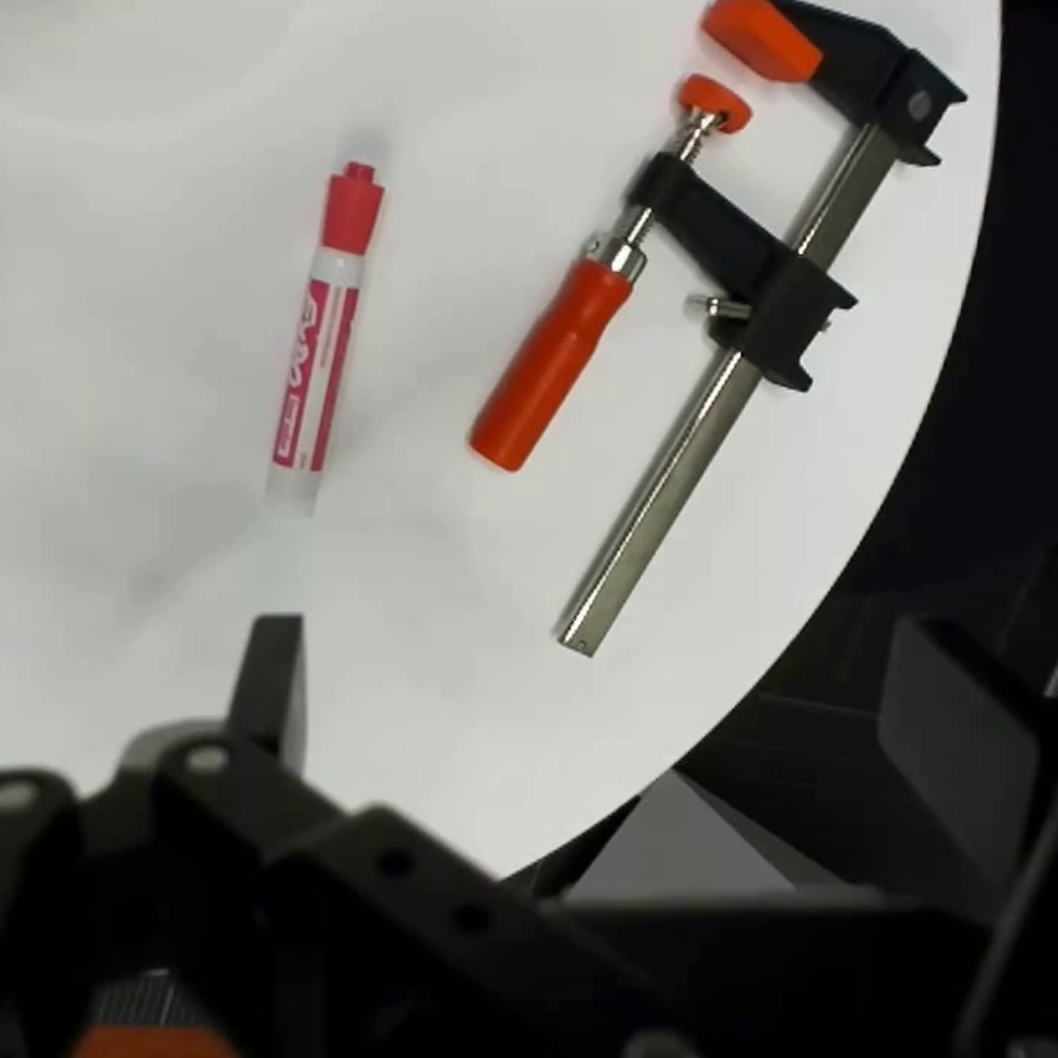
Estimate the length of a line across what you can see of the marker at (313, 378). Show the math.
True size ~ 12.2 cm
Opposite edges: (286, 506), (361, 163)
Size in pixels = sqrt((361 - 286)**2 + (506 - 163)**2) = 351 px
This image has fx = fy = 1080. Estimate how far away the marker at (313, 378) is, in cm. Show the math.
Distance from the camera = focal length * true size / size in pixels = 1080 * 12.2 / 351 = 37.5 cm
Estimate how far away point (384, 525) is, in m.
0.411
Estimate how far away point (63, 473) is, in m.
0.367
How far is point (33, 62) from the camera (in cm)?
32.3
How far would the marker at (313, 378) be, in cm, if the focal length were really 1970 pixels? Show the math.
Distance from the camera = focal length * true size / size in pixels = 1970 * 12.2 / 351 = 68.5 cm
